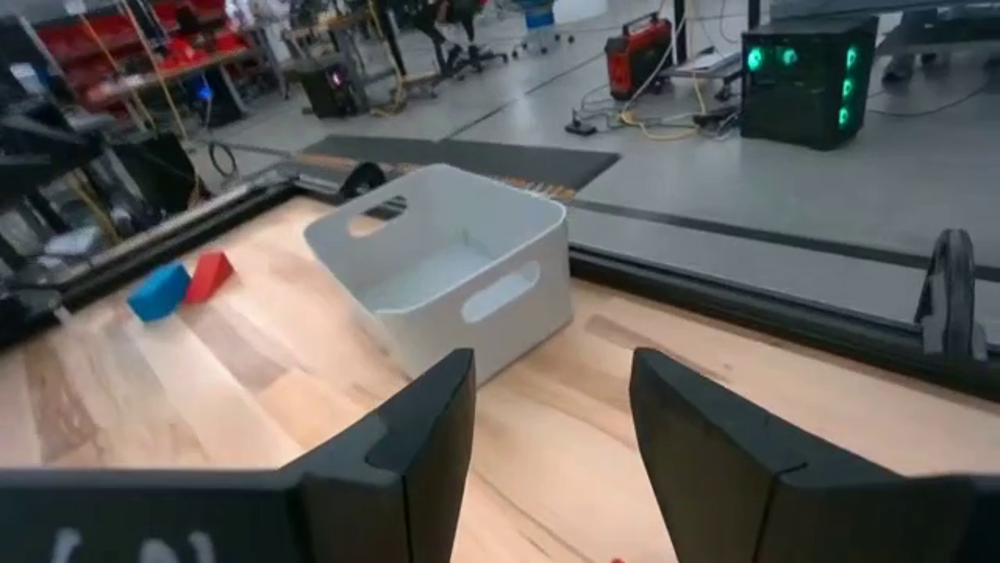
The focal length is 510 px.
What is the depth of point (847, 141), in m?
2.257
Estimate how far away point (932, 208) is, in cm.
170.6
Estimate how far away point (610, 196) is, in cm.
238.9
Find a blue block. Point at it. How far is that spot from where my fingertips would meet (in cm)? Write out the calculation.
Where the fingertips would meet: pixel (556, 371), depth ≈ 10.9 cm
Blue block: pixel (158, 296), depth ≈ 51.5 cm
Ahead = object depth - fingertip depth = 51.5 - 10.9 = 40.6 cm
Right of the fingertips ≈ -36.7 cm
Down from the fingertips ≈ -0.7 cm
Total distance = sqrt(ahead^2 + right^2 + down^2) = sqrt(40.6^2 + (-36.7)^2 + (-0.7)^2) = 54.7 cm
